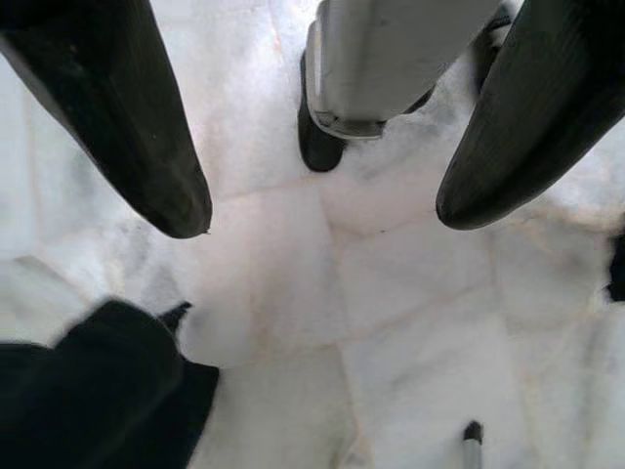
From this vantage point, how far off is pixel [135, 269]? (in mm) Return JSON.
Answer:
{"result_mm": 606}
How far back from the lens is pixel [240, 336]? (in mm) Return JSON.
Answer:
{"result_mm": 621}
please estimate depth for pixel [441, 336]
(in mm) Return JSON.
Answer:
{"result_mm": 653}
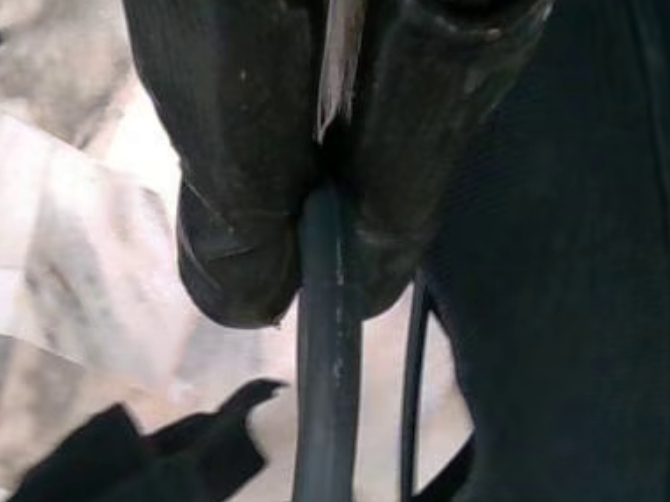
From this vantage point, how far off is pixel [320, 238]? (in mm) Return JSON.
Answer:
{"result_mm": 71}
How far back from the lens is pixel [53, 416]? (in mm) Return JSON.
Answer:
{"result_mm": 1101}
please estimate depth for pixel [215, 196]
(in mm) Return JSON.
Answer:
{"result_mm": 67}
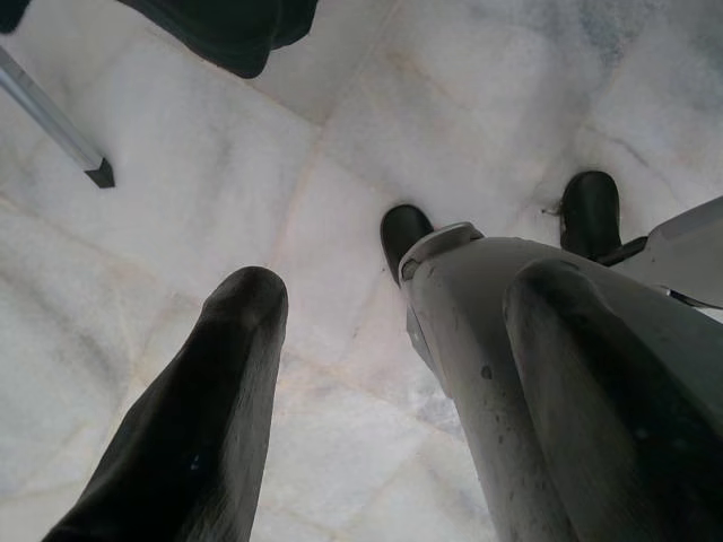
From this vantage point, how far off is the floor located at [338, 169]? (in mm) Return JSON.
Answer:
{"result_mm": 564}
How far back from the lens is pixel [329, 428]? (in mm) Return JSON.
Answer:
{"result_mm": 628}
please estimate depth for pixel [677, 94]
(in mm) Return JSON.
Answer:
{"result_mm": 541}
